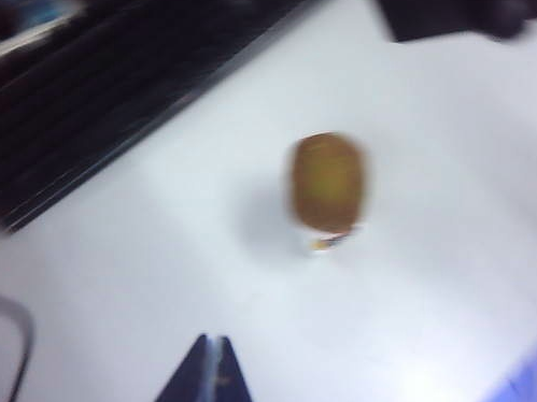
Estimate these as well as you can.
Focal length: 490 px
more distant: the black mouse or the kiwi: black mouse
the kiwi width (inches): 1.9
